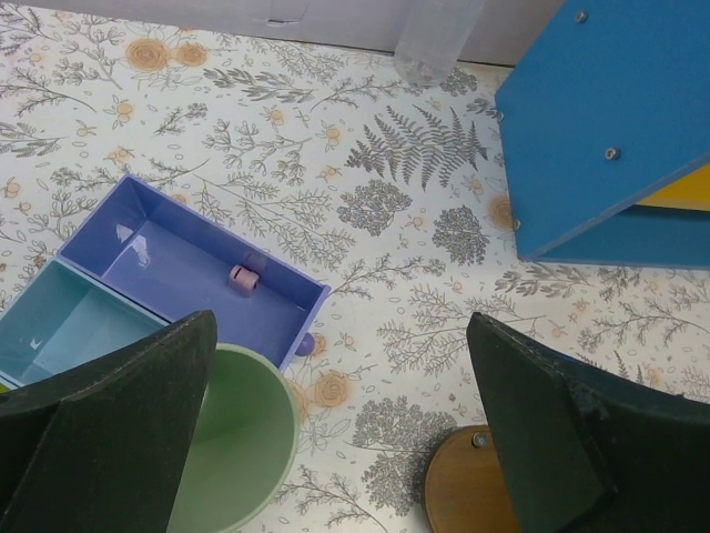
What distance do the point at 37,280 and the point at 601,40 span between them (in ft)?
1.436

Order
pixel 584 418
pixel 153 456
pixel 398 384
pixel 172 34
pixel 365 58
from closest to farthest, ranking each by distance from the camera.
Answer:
pixel 584 418 < pixel 153 456 < pixel 398 384 < pixel 172 34 < pixel 365 58

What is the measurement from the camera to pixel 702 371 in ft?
1.425

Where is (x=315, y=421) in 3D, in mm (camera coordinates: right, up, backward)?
(-25, -121, -349)

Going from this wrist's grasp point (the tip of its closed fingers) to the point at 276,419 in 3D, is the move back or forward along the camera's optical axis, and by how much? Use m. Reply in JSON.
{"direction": "forward", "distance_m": 0.073}

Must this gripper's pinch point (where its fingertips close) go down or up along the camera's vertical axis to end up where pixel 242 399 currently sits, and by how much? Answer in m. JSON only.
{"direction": "down", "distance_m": 0.052}

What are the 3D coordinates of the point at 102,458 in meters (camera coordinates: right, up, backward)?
(-0.046, -0.036, -0.082)

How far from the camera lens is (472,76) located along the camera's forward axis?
492 mm

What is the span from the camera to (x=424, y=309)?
1.300ft

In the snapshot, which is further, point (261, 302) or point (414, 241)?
point (414, 241)

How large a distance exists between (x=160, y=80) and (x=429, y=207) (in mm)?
288

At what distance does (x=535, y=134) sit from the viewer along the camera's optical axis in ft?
1.350

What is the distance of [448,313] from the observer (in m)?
0.400

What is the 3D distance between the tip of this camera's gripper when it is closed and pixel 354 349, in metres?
0.229

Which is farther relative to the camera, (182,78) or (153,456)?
(182,78)

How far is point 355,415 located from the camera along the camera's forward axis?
357mm

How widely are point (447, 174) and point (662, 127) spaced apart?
0.196 metres

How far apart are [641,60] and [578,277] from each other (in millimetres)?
211

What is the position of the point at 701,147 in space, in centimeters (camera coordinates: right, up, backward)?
(20.8, 7.2, -25.1)

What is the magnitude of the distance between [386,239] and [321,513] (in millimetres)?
236

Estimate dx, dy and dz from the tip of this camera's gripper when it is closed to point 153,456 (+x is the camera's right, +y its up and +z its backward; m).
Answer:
(-0.045, -0.027, 0.046)

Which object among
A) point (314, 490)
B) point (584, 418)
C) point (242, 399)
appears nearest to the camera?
point (584, 418)

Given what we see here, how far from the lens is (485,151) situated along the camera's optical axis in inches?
18.26

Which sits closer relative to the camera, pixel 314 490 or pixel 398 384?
pixel 314 490

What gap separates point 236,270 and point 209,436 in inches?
5.16

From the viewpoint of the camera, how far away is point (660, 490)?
0.061 meters

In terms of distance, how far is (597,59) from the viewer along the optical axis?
13.17 inches
